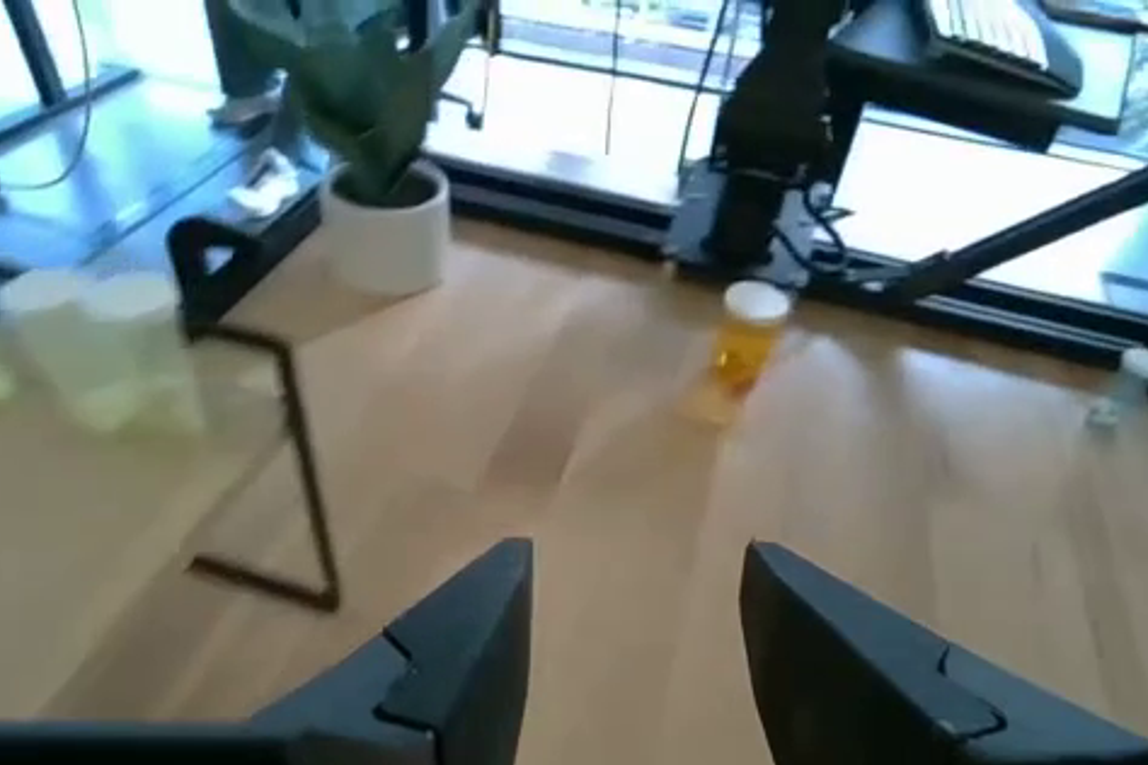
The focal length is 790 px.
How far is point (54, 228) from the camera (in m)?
2.20
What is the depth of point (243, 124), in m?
2.79
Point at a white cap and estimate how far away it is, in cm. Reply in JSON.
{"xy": [759, 303], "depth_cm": 55.7}
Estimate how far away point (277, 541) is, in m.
0.46
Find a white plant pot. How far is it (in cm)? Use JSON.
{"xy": [386, 243], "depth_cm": 60.7}
